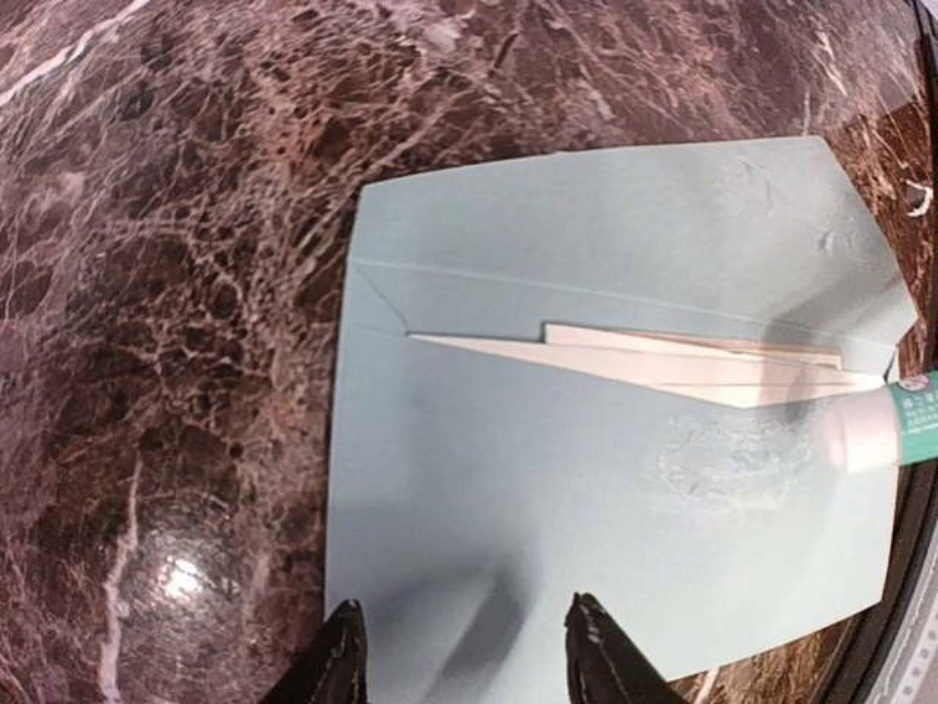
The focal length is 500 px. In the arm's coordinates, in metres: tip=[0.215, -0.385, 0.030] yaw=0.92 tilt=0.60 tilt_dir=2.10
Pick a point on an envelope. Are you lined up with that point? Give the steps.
Envelope: pixel (500, 487)
Spot straight below the gripper: (451, 597)
Gap right in the picture ≈ 0.011 m
Gap up in the picture ≈ 0.026 m
Picture right, in the arm's axes = (cos(yaw), sin(yaw)) = (cos(0.92), sin(0.92)) = (0.606, 0.796)
Picture up, in the arm's axes = (-sin(yaw), cos(yaw)) = (-0.796, 0.606)
Move = gap right × picture right + gap up × picture up = 0.011 × (0.606, 0.796) + 0.026 × (-0.796, 0.606) = (-0.014, 0.025) m
Goal = tip + move = (0.215, -0.385) + (-0.014, 0.025) = (0.201, -0.360) m
Length of the move = √((-0.014)² + 0.025²) = 0.029 m
Lined up (within 0.02 m)? 0.029 ≥ 0.02, so no
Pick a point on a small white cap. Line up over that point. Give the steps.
Small white cap: pixel (861, 431)
Spot straight below the gripper: (451, 597)
Gap right in the picture ≈ 0.099 m
Gap up in the picture ≈ 0.033 m
Picture right, in the arm's axes = (cos(yaw), sin(yaw)) = (cos(0.92), sin(0.92)) = (0.606, 0.796)
Picture up, in the arm's axes = (-sin(yaw), cos(yaw)) = (-0.796, 0.606)
Move = gap right × picture right + gap up × picture up = 0.099 × (0.606, 0.796) + 0.033 × (-0.796, 0.606) = (0.034, 0.099) m
Goal = tip + move = (0.215, -0.385) + (0.034, 0.099) = (0.249, -0.286) m
Length of the move = √(0.034² + 0.099²) = 0.105 m
Lined up before the move (within 0.02 m)? 0.105 ≥ 0.02, so no
